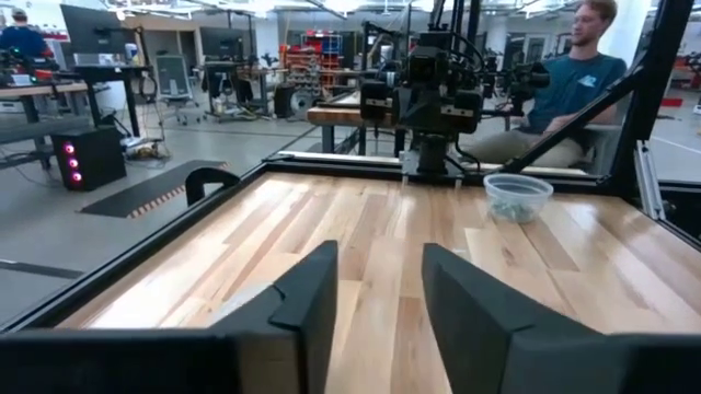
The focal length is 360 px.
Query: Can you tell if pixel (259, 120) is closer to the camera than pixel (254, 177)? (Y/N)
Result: N.
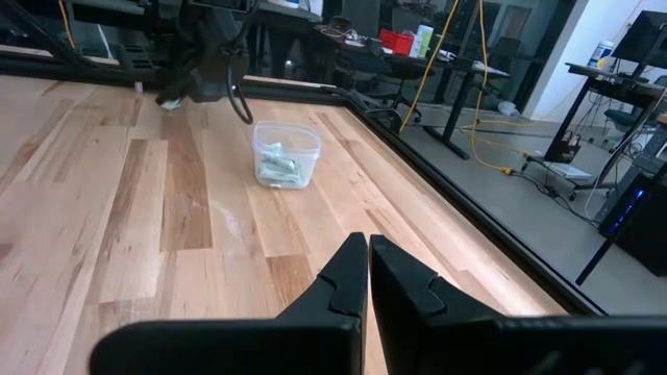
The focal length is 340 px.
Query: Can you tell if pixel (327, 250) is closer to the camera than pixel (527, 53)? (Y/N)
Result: Y.
